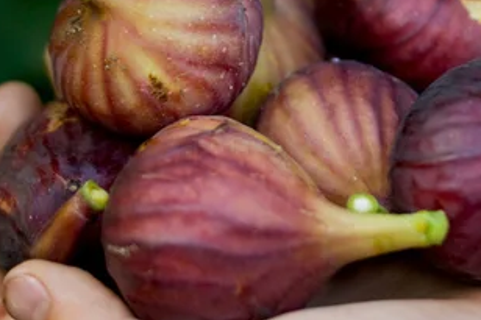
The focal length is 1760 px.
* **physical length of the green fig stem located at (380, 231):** 2.5 cm.
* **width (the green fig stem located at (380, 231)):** 0.8 cm.
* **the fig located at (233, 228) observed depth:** 35.1 cm.
